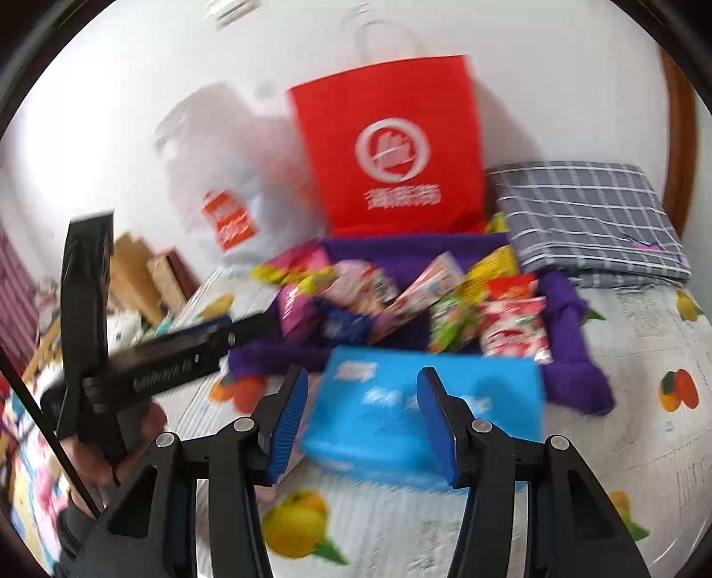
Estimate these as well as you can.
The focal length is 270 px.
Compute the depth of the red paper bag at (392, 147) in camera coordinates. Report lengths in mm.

about 298 millimetres

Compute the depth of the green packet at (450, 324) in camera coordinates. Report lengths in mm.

about 220 millimetres

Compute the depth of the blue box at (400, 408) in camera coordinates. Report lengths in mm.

about 160 millimetres

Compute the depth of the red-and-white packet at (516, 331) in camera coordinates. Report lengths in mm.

about 214 millimetres

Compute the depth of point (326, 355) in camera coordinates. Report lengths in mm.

about 241 millimetres

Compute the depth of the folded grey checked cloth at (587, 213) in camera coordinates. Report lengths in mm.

about 281 millimetres

